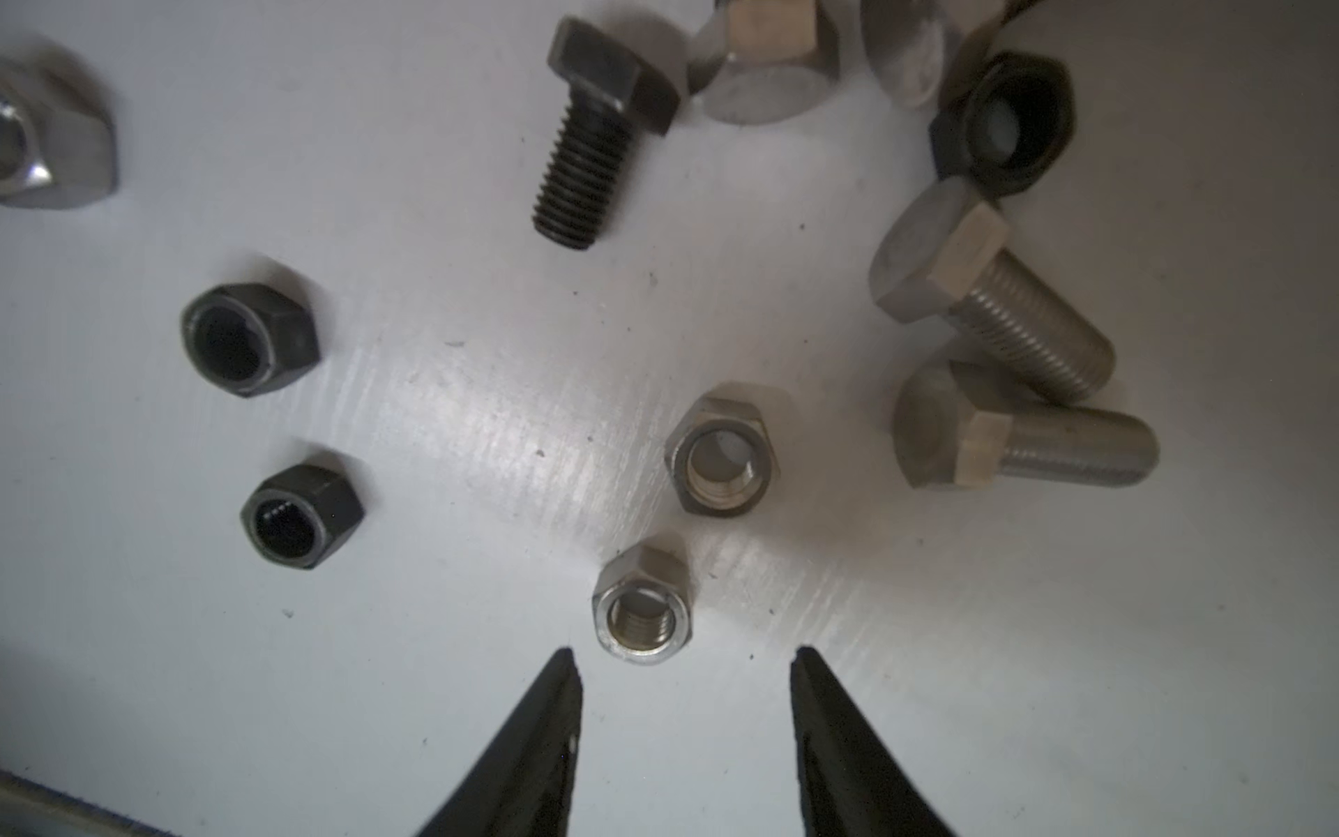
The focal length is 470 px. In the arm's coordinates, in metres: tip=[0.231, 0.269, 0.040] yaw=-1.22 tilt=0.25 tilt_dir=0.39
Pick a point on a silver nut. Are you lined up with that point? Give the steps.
Silver nut: at (642, 612)
Going straight down, the gripper lands at: (678, 617)
Offset right in the image ~ -0.010 m
Offset up in the image ~ -0.003 m
Image right, in the arm's axes = (cos(yaw), sin(yaw)) = (cos(-1.22), sin(-1.22)) = (0.344, -0.939)
Image up, in the arm's axes = (-sin(yaw), cos(yaw)) = (0.939, 0.344)
Move = offset right * image right + offset up * image up = -0.010 * (0.344, -0.939) + (-0.003) * (0.939, 0.344) = (-0.006, 0.008) m
New position = tip + move = (0.231, 0.269) + (-0.006, 0.008) = (0.225, 0.277) m
Distance to move = sqrt((-0.006)**2 + 0.008**2) = 0.010 m
Lined up (within 0.02 m)? 0.010 < 0.02, so yes
